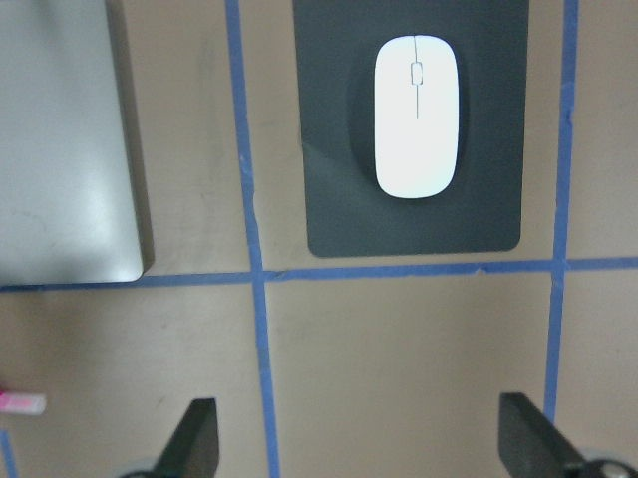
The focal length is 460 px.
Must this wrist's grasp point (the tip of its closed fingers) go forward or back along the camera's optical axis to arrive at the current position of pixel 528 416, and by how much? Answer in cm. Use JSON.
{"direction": "back", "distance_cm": 3.2}

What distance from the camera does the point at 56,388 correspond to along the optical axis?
0.403 metres

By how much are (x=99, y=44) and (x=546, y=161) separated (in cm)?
33.8

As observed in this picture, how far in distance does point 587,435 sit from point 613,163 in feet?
0.759

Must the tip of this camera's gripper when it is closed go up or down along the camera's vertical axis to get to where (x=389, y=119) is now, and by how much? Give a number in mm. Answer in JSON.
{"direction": "up", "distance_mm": 140}

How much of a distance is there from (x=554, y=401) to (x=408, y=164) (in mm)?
240

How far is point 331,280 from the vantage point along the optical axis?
371mm

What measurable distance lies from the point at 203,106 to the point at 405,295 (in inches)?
8.42

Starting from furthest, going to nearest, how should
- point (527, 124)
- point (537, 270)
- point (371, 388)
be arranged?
point (371, 388) > point (537, 270) > point (527, 124)

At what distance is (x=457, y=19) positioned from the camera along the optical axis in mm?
324

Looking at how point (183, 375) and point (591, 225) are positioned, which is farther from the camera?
point (183, 375)

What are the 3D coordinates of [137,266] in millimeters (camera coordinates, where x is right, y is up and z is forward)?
(-149, -24, 365)

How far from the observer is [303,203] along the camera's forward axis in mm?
358

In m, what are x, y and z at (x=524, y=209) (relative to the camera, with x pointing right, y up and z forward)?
(0.153, 0.020, 0.352)

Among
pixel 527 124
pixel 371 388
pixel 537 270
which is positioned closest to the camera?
pixel 527 124

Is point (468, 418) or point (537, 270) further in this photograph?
point (468, 418)

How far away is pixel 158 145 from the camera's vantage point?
0.352m

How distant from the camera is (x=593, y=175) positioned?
0.344m

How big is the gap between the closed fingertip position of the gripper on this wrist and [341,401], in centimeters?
24.9

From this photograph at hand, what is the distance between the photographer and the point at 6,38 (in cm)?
33.1

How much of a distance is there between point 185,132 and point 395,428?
0.985 ft

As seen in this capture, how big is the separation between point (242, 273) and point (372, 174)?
0.130m

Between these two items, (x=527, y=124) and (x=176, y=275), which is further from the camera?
(x=176, y=275)

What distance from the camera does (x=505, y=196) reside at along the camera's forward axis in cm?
35.0

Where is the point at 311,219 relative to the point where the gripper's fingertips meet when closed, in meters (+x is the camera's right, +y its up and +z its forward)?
(-0.021, 0.073, 0.200)

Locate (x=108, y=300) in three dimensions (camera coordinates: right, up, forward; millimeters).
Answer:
(-180, -54, 382)

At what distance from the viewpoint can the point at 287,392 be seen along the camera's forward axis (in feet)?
1.294
